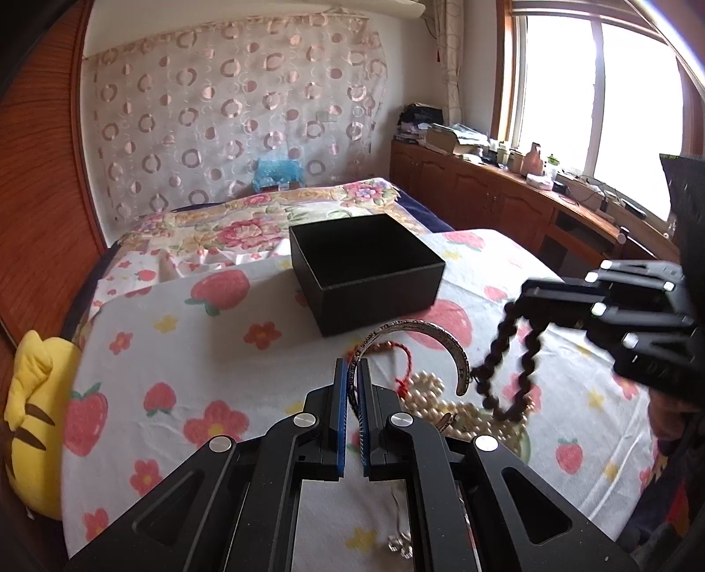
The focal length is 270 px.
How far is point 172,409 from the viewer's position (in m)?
0.175

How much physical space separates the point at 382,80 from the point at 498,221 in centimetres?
146.3

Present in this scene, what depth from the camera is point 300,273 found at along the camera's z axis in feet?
0.928

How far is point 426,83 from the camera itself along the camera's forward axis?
1745 mm

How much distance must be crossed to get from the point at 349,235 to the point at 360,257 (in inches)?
1.25

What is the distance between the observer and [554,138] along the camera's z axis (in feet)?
3.911

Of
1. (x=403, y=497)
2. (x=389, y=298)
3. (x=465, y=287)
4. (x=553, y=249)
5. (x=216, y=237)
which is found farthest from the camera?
(x=553, y=249)

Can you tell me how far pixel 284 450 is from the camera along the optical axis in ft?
0.207

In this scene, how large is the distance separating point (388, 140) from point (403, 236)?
2.155 m

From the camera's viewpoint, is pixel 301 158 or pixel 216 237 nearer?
pixel 216 237

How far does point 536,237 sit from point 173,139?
235.6cm

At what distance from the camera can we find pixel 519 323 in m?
0.271

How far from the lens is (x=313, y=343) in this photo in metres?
0.242

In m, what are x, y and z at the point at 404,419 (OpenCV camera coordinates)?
(0.016, 0.037, 0.077)

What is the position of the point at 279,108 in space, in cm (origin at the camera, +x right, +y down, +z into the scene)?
(-52.7, -138.6, 156.6)

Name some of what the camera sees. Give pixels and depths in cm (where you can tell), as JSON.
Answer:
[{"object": "silver cuff bracelet", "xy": [441, 339]}, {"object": "open black box", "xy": [366, 269], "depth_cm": 32.3}, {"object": "strawberry-print bedspread", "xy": [176, 374], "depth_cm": 20.1}, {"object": "dark wooden bead bracelet", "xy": [502, 352]}, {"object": "red string bracelet", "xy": [406, 357]}, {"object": "yellow plush", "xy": [31, 418]}]

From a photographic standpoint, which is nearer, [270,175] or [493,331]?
[493,331]

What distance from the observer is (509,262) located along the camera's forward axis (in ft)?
1.233
